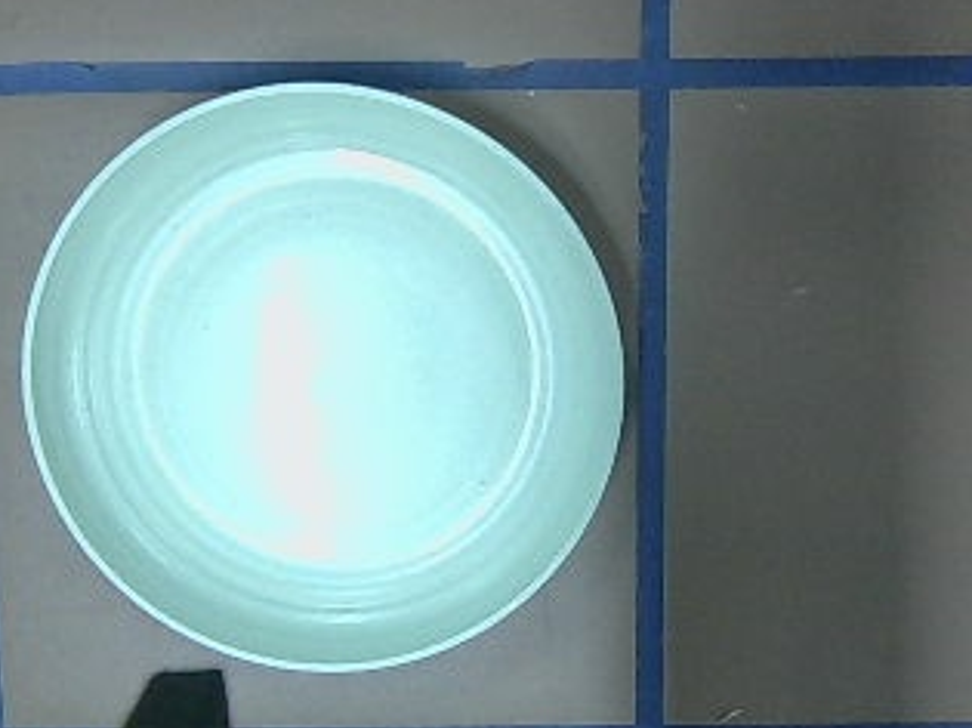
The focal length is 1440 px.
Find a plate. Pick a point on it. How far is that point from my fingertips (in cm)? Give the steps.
Where the fingertips would meet: at (662, 698), depth ≈ 15.9 cm
Plate: at (325, 541), depth ≈ 50.4 cm
Ahead = object depth − fingertip depth = 50.4 − 15.9 = 34.5 cm
Right of the fingertips ≈ -9.3 cm
Down from the fingertips ≈ 2.9 cm
Distance = √(ahead² + right² + down²) = √(34.5² + (-9.3)² + 2.9²) = 35.8 cm
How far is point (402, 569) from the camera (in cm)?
50.4
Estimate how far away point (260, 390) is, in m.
0.50
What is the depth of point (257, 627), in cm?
49.8
